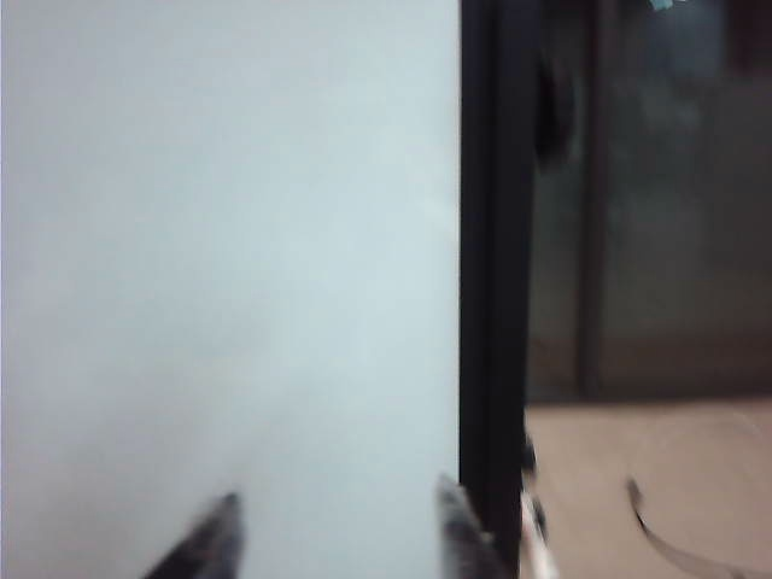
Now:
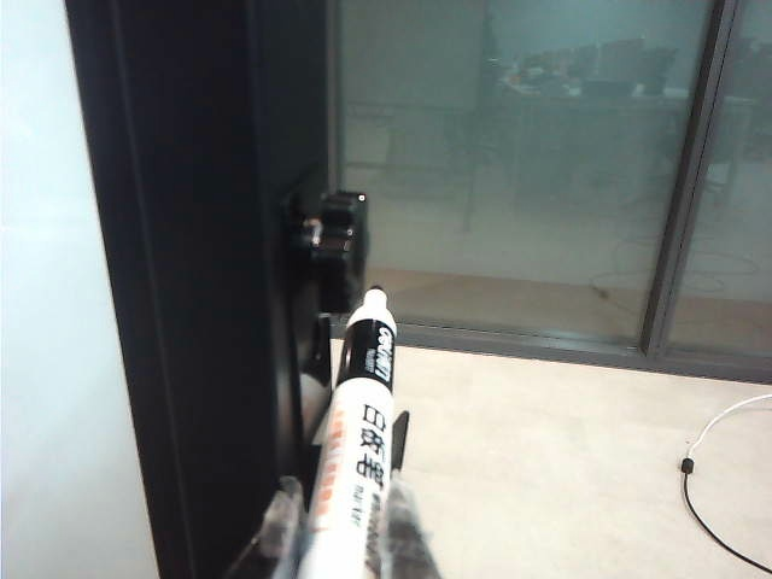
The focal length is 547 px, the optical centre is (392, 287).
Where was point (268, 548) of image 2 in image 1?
on the gripper
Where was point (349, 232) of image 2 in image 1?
moved
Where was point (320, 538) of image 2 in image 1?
moved
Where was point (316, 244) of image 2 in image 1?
moved
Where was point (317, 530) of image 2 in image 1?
moved
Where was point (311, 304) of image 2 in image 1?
moved
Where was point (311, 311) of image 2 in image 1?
moved
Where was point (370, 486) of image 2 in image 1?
moved
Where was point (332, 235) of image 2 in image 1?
moved
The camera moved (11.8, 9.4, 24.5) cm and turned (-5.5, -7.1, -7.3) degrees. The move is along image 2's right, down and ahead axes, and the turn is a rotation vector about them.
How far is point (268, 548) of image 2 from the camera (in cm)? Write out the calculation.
In image 1: it moves with the camera, so can't triangulate
Depth by eye ≈ 8.1 cm
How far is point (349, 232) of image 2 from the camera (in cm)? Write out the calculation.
In image 1: it moved, so can't triangulate
Depth by eye ≈ 8.8 cm
